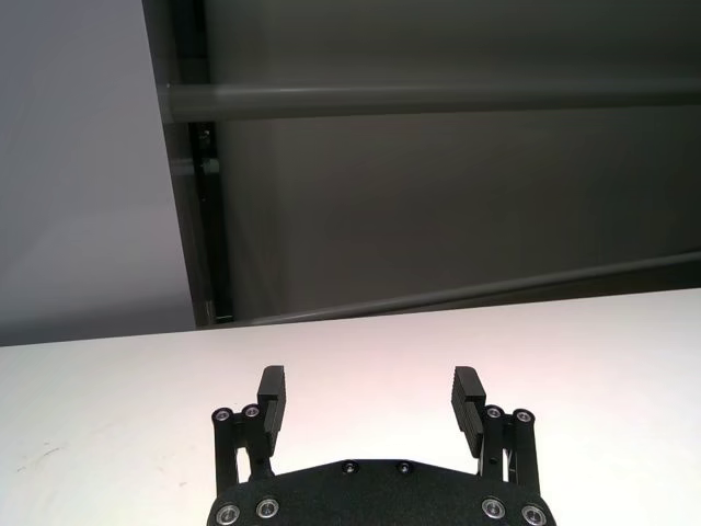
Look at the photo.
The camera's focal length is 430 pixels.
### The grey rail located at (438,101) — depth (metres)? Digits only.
0.649

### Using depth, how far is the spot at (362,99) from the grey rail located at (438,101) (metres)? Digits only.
0.123

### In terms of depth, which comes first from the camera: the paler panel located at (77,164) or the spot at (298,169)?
paler panel located at (77,164)

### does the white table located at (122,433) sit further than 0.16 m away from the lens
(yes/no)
yes

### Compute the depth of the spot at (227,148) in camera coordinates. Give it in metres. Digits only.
0.809

